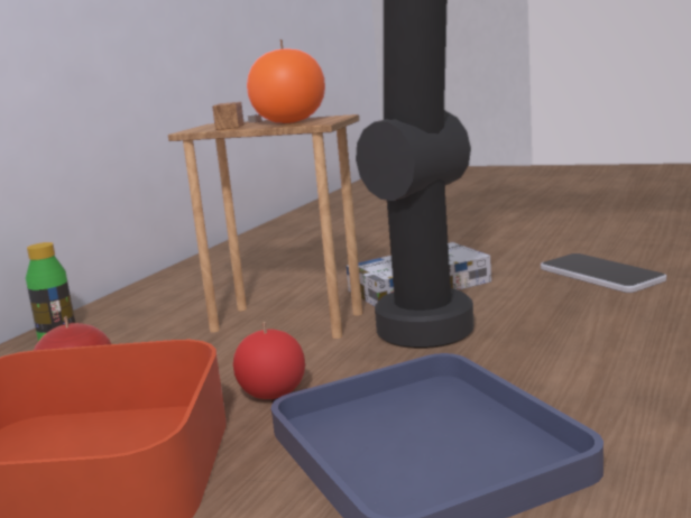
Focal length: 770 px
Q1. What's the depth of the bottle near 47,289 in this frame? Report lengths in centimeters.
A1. 88.7 cm

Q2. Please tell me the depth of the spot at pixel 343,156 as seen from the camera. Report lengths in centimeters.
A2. 86.0 cm

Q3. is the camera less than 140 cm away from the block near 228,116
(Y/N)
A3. Y

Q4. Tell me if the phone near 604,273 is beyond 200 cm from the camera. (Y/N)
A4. N

